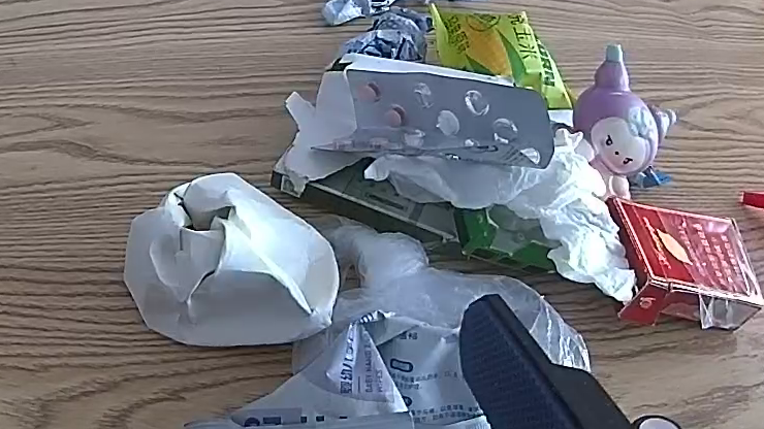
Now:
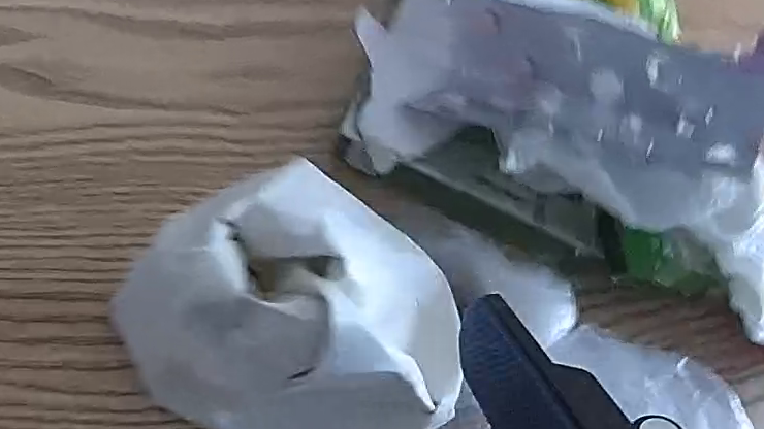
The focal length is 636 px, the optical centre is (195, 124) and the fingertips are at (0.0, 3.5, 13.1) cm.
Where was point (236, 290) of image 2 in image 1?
[178, 228]
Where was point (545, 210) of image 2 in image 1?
[420, 213]
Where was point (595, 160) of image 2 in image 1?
[430, 166]
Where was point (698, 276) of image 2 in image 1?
[534, 246]
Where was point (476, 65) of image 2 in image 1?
[368, 121]
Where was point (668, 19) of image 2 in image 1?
[547, 75]
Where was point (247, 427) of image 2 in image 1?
[198, 334]
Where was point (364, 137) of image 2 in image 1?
[288, 171]
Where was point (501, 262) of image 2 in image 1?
[370, 236]
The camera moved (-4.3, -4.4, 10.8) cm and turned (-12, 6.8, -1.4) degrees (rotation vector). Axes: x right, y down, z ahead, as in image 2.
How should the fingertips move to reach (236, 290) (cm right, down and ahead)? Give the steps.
Same point in image 1: (178, 228)
Lens distortion: small
Corrected for the turn = (178, 228) rotated by (12, -6.8, 1.4) degrees = (101, 93)
Shift in y = 93 − 290 = -197 px
Pixels from centre = 93 − 124 = -31 px
Depth = (focal length × move down − pixels from centre × move ahead) ÷ shift = (636 × (-4.4) − (-31) × 10.8) ÷ (-197) = (-2798.4 − (-334.8)) ÷ (-197) = -2463.6 ÷ (-197) = 12.5 cm
Right of the camera = (x − centre x) × depth ÷ focal length = (236 − 195) × 12.5 ÷ 636 = 0.8 cm
Down from the camera = (y − centre y) × depth ÷ focal length = (290 − 124) × 12.5 ÷ 636 = 3.3 cm
From the fingertips = (right, down, depth) − fingertips = (0.8, 3.3, 12.5) − (0.0, 3.5, 13.1) = (0.8, -0.2, -0.6) cm
Between the fingers? yes
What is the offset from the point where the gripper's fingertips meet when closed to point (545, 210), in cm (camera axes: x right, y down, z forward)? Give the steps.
Same point in image 1: (420, 213)
Lens distortion: too large to triangulate
Depth by eye ≈ 17.7 cm
Right of the camera ≈ 11.0 cm
Down from the camera ≈ 2.7 cm
From the fingertips = (right, down, depth) − fingertips = (11.0, 2.7, 17.7) − (0.0, 3.5, 13.1) = (11.0, -0.8, 4.6) cm
Between the fingers? no
